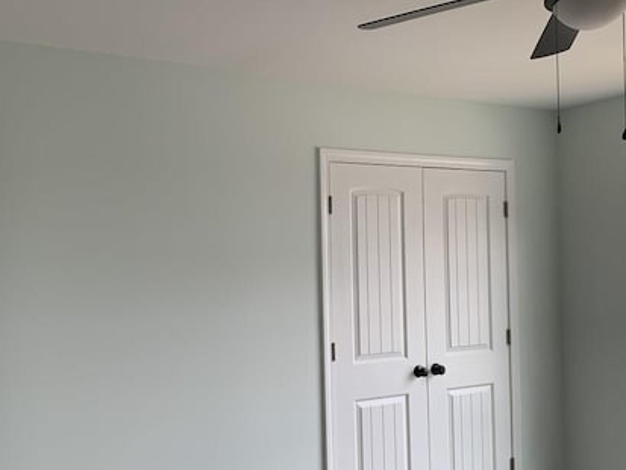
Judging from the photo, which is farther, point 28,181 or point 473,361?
point 473,361

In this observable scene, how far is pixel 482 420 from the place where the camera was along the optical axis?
3.85 m

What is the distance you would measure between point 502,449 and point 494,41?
7.90ft

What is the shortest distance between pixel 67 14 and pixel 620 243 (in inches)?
125

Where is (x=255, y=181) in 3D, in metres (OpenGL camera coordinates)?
(-0.29, 0.26, -3.19)

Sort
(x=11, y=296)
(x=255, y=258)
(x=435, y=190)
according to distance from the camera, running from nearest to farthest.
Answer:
(x=11, y=296) → (x=255, y=258) → (x=435, y=190)

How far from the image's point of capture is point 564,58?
3.11m

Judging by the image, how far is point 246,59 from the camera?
3.01 meters

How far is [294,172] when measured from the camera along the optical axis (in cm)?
331

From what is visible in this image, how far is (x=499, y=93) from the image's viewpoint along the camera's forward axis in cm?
375

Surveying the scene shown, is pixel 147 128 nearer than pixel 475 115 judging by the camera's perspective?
Yes

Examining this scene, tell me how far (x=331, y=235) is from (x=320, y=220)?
0.10 m

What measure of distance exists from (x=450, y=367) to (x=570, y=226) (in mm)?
1238

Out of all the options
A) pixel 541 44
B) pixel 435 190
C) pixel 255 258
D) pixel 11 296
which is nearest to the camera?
pixel 541 44

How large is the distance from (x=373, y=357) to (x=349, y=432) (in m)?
0.42

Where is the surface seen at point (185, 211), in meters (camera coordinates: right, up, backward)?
(-0.60, 0.11, -3.00)

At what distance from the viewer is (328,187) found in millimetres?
3390

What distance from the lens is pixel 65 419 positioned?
268cm

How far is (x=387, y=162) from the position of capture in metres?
3.59

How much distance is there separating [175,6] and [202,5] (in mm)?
101

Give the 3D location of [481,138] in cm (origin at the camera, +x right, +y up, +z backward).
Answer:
(101, 58, -395)

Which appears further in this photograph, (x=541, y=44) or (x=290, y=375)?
(x=290, y=375)

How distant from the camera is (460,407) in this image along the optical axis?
3759mm
